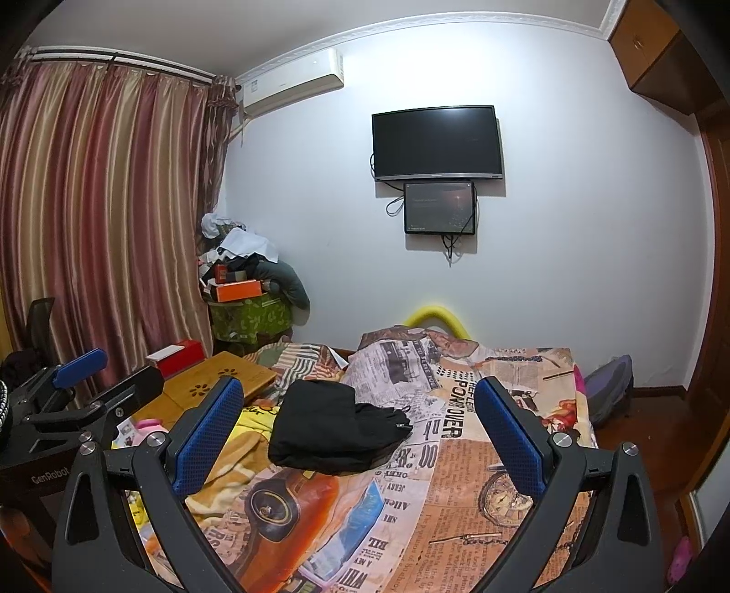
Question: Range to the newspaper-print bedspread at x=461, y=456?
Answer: Maybe 44.0 centimeters.

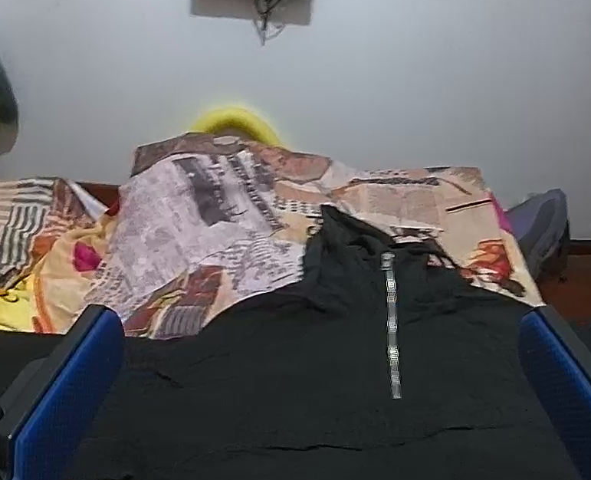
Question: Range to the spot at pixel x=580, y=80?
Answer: Maybe 156.5 centimeters.

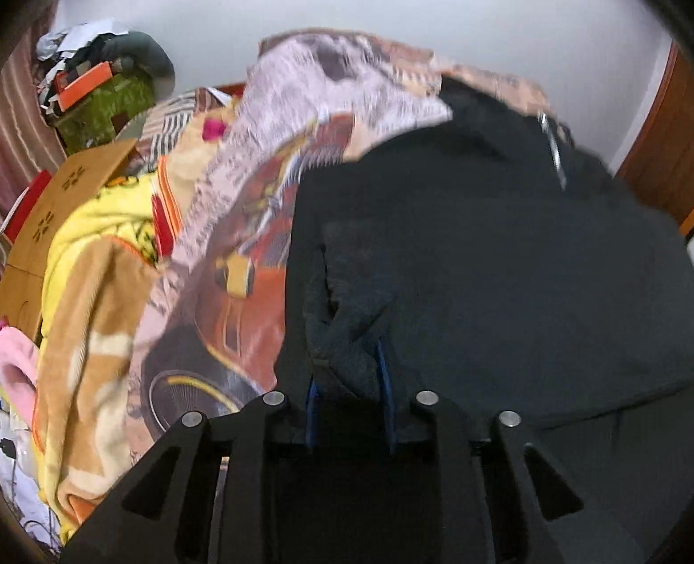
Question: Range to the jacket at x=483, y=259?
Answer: Maybe 15.5 centimeters.

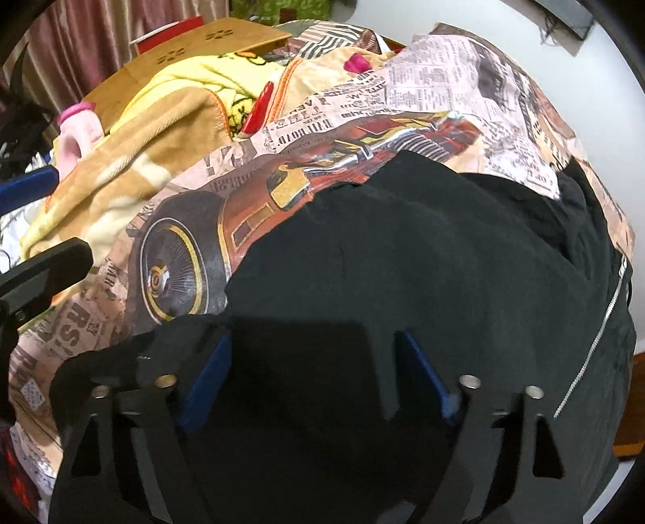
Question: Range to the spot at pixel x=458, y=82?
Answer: Maybe 24.0 centimeters.

